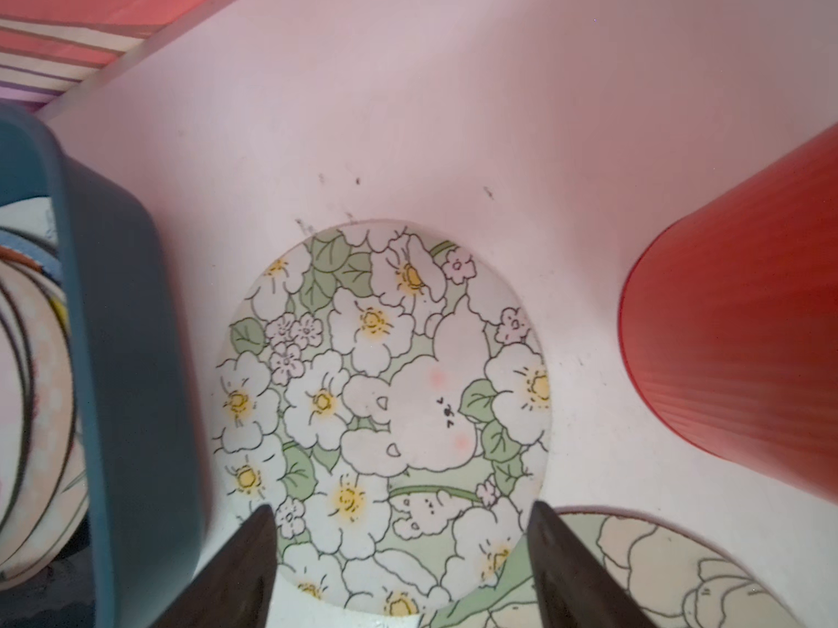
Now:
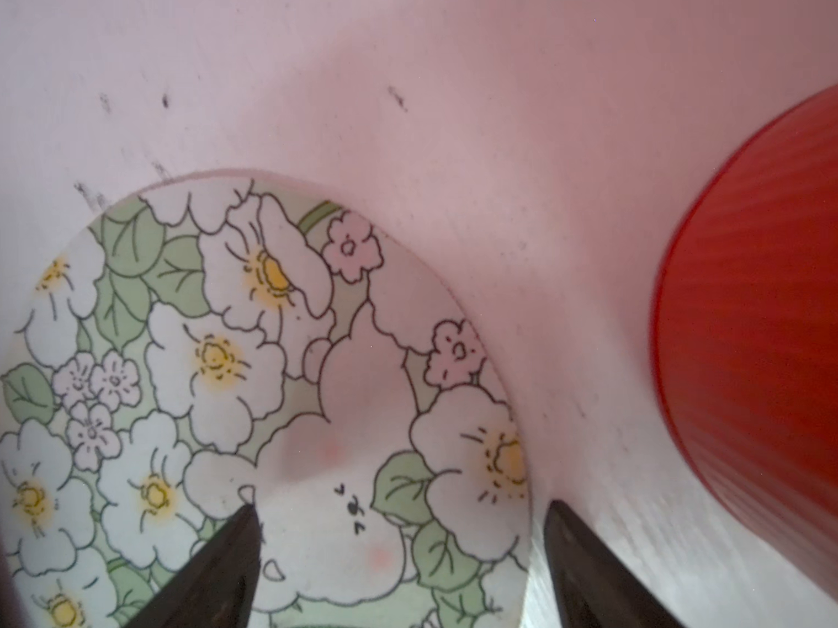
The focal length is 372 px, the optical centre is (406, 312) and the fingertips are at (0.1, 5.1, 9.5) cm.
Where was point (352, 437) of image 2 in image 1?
[450, 370]
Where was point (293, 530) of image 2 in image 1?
[408, 425]
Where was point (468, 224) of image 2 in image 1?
[523, 259]
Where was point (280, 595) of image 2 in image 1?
[396, 466]
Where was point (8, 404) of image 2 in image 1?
[232, 341]
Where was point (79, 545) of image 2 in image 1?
[265, 432]
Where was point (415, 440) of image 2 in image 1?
[487, 373]
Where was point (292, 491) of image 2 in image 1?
[410, 401]
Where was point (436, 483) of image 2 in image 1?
[498, 398]
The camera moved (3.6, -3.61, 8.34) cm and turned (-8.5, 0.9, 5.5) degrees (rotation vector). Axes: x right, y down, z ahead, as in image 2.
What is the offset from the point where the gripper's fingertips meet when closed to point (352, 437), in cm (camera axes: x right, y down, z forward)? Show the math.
In image 1: (450, 370)
Lens distortion: small
Without the rotation = (450, 370) rotated by (8.5, -0.9, -5.5) degrees = (446, 310)
Shift in y = 310 − 437 = -127 px
Pixels from centre = 310 − 312 = -2 px
Depth = (focal length × move down − pixels from centre × move ahead) ÷ shift = (372 × (-3.61) − (-2) × 8.34) ÷ (-127) = (-1342.92 − (-16.68)) ÷ (-127) = -1326.24 ÷ (-127) = 10.4 cm
Right of the camera ≈ -1.5 cm
Down from the camera ≈ 3.3 cm
Offset = (right, down, depth) − fingertips = (-1.5, 3.3, 10.4) − (0.1, 5.1, 9.5) = (-1.6, -1.8, 0.9) cm
Would closing now pinch that exact spot? no
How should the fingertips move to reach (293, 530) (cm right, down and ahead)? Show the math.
In image 1: (408, 425)
Lens distortion: small
Without the rotation = (408, 425) rotated by (8.5, -0.9, -5.5) degrees = (410, 367)
Shift in y = 367 − 530 = -163 px
Pixels from centre = 367 − 312 = 55 px
Depth = (focal length × move down − pixels from centre × move ahead) ÷ shift = (372 × (-3.61) − 55 × 8.34) ÷ (-163) = (-1342.92 − 458.7) ÷ (-163) = -1801.62 ÷ (-163) = 11.1 cm
Right of the camera ≈ -3.3 cm
Down from the camera ≈ 6.1 cm
Offset = (right, down, depth) − fingertips = (-3.3, 6.1, 11.1) − (0.1, 5.1, 9.5) = (-3.4, 1.0, 1.6) cm
Would closing now pinch that exact spot? maybe
